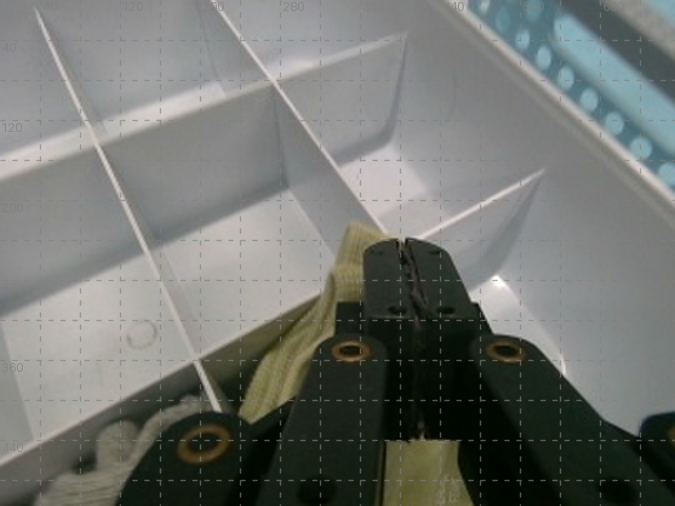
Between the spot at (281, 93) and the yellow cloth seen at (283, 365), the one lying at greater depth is the spot at (281, 93).
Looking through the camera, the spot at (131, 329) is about 0.172 m away.
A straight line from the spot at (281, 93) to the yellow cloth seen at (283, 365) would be 0.094 m long.
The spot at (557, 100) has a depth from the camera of 0.132 m.
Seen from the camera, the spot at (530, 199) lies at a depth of 0.157 m.
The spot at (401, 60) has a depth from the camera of 0.188 m.
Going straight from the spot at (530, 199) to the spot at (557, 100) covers 0.037 m.
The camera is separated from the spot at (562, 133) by 0.135 m.
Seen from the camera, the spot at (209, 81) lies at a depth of 0.233 m.
